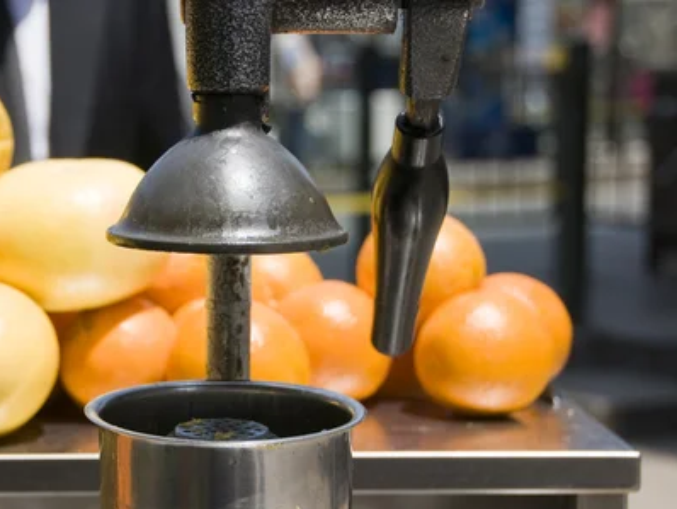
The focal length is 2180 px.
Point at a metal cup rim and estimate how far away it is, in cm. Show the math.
Location: (211, 383)
Edge pixels: (85, 411), (364, 414)
Size in the image = √((364 − 85)² + (414 − 411)²) = 279 px
Actual size ≈ 12.8 cm
Depth = focal length × actual size ÷ size in the image = 2180 × 12.8 ÷ 279 = 100.0 cm
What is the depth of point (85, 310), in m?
1.35
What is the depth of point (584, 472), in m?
1.22
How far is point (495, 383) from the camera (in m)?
1.32
